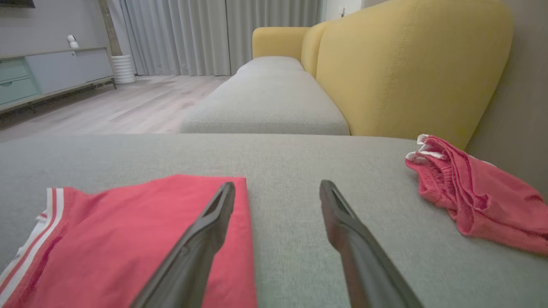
Input: Which of point x=491, y=236 and the low cabinet at x=43, y=72 is the camera farther from?
Output: the low cabinet at x=43, y=72
Input: Estimate depth: point x=177, y=143.
Output: 39.8 cm
Input: How far is the low cabinet at x=43, y=72 to point x=491, y=236?
Output: 289.3 cm
Input: What is the Euclidean distance between point x=347, y=42 and point x=95, y=208?
Output: 93.9 cm
